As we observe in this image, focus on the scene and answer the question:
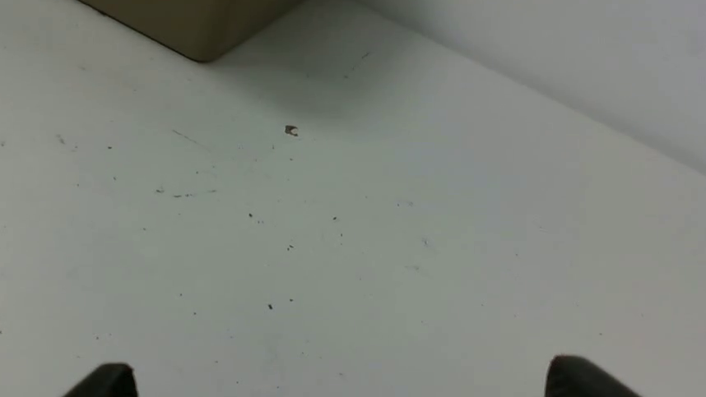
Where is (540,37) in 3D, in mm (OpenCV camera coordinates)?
(140, -121, 572)

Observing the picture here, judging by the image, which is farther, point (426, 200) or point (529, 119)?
point (529, 119)

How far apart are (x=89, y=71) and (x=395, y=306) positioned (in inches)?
8.30

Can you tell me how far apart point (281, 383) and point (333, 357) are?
29 mm

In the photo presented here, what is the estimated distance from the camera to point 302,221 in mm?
368

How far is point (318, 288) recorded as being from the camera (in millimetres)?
337

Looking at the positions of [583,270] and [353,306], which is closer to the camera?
[353,306]

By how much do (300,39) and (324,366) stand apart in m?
0.282

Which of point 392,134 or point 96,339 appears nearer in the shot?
point 96,339

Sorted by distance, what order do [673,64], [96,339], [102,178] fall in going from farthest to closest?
1. [673,64]
2. [102,178]
3. [96,339]

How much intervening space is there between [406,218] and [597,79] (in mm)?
254

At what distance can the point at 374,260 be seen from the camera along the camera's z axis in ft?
1.197

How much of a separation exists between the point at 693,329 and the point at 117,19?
37.4cm

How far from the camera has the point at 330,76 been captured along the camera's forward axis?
492mm

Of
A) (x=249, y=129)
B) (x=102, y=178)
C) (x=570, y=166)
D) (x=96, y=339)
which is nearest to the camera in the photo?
(x=96, y=339)

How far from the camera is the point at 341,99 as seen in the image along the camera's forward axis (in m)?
0.474

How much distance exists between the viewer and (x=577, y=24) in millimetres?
559

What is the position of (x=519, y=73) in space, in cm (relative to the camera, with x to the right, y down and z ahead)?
(12.9, -9.7, 59.1)

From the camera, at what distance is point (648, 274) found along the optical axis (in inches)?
17.29

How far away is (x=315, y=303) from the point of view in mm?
329

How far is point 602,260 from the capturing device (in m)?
0.433

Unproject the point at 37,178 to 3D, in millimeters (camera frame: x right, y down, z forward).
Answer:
(-141, -9, 328)

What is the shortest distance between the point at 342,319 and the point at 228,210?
0.078m
